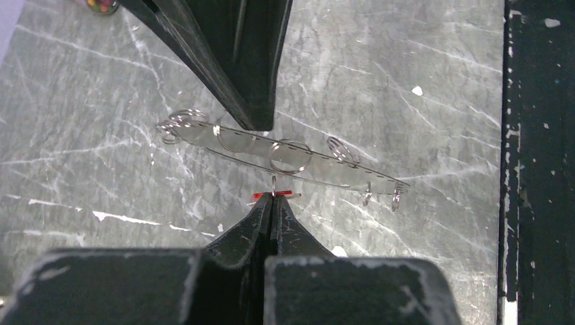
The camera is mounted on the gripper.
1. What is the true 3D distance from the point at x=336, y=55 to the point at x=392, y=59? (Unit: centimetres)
Close to 5.9 centimetres.
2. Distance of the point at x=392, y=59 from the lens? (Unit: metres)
It's about 0.302 metres away.
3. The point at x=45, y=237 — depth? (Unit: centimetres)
Roughly 36.9 centimetres from the viewpoint.
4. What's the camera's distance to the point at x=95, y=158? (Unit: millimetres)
Somewhere near 378 millimetres.
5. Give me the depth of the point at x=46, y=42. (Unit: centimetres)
Somewhere near 45.8 centimetres.
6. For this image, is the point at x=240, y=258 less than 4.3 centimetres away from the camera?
no
